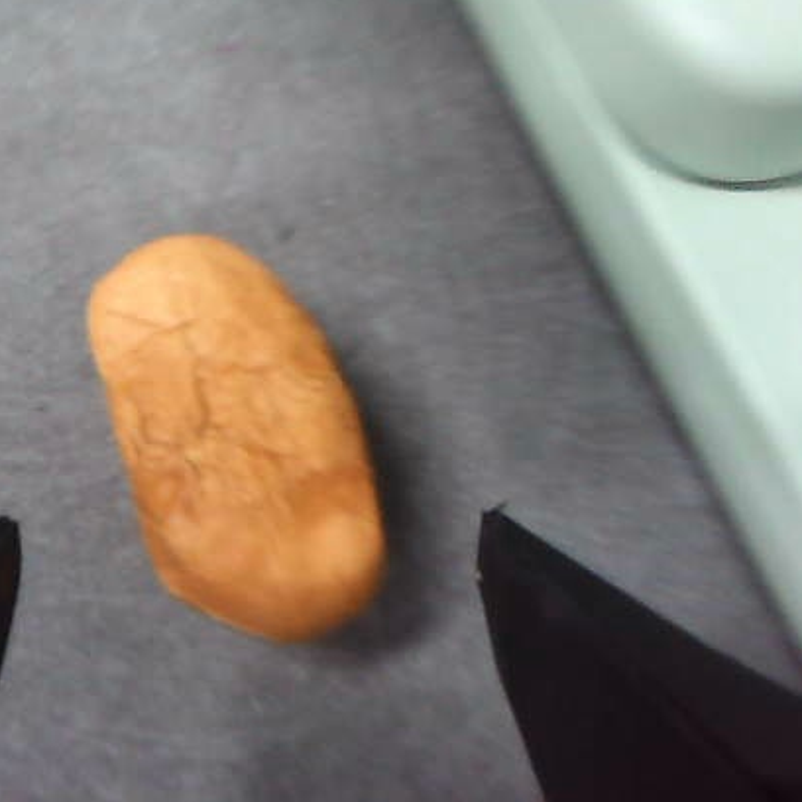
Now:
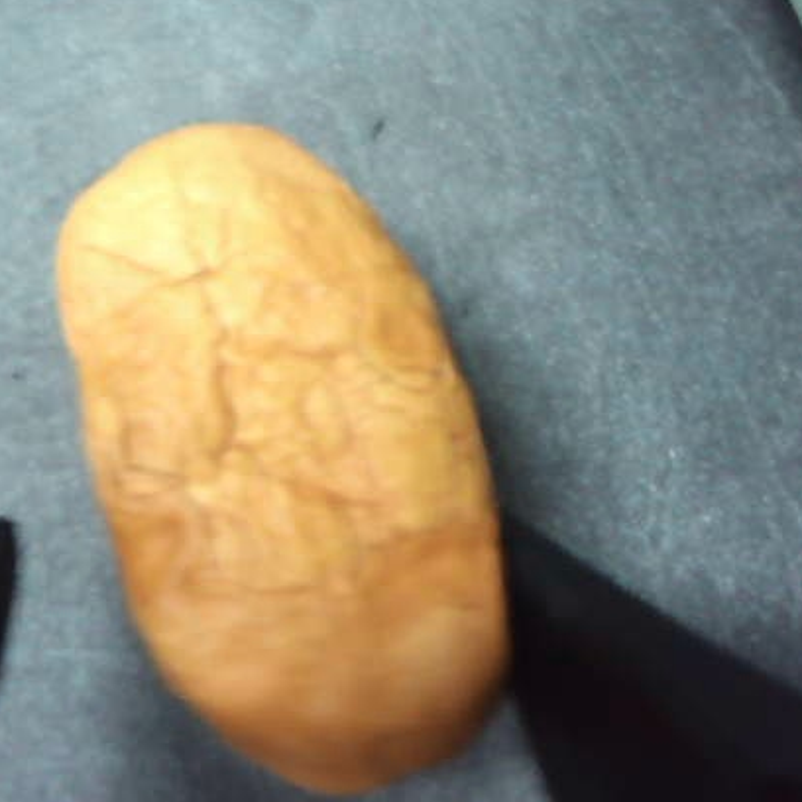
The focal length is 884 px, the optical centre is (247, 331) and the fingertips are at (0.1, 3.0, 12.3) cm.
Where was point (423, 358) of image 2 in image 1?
[320, 370]
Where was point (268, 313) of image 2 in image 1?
[226, 347]
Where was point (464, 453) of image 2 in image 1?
[348, 426]
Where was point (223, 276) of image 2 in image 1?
[196, 325]
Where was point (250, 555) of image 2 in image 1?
[224, 488]
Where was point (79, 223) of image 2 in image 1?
[102, 297]
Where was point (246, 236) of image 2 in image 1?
[209, 302]
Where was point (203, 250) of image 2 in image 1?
[183, 310]
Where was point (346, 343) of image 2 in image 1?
[274, 363]
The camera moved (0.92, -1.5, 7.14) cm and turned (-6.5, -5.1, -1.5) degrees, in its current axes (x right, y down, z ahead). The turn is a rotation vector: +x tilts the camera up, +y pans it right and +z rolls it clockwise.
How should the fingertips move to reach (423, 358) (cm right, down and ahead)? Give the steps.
Match in image 1: (320, 370)
Lens distortion: small
With the camera's turn undone = (320, 370) rotated by (6.5, 5.1, 1.5) degrees = (401, 272)
Parallax in y = 272 - 358 = -86 px
Pixels from centre = 272 - 331 = -59 px
Depth = (focal length · move down - pixels from centre · move ahead) / parallax = (884 · (-1.5) - (-59) · 7.14) / (-86) = (-1326 - (-421.26)) / (-86) = -904.74 / (-86) = 10.5 cm
Right of the camera = (x - centre x) · depth / focal length = (423 - 247) · 10.5 / 884 = 2.1 cm
Down from the camera = (y - centre y) · depth / focal length = (358 - 331) · 10.5 / 884 = 0.3 cm
From the fingertips = (right, down, depth) - fingertips = (2.1, 0.3, 10.5) - (0.1, 3.0, 12.3) = (2.0, -2.7, -1.8) cm
Between the fingers? no
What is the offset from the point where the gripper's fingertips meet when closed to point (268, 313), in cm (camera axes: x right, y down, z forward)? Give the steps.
Match in image 1: (226, 347)
Lens distortion: small
With the camera's turn undone = (226, 347) rotated by (6.5, 5.1, 1.5) degrees = (306, 247)
Parallax in y = 247 - 313 = -66 px
Pixels from centre = 247 - 331 = -84 px
Depth = (focal length · move down - pixels from centre · move ahead) / parallax = (884 · (-1.5) - (-84) · 7.14) / (-66) = (-1326 - (-599.76)) / (-66) = -726.24 / (-66) = 11.0 cm
Right of the camera = (x - centre x) · depth / focal length = (268 - 247) · 11.0 / 884 = 0.3 cm
Down from the camera = (y - centre y) · depth / focal length = (313 - 331) · 11.0 / 884 = -0.2 cm
From the fingertips = (right, down, depth) - fingertips = (0.3, -0.2, 11.0) - (0.1, 3.0, 12.3) = (0.2, -3.2, -1.3) cm
Between the fingers? no
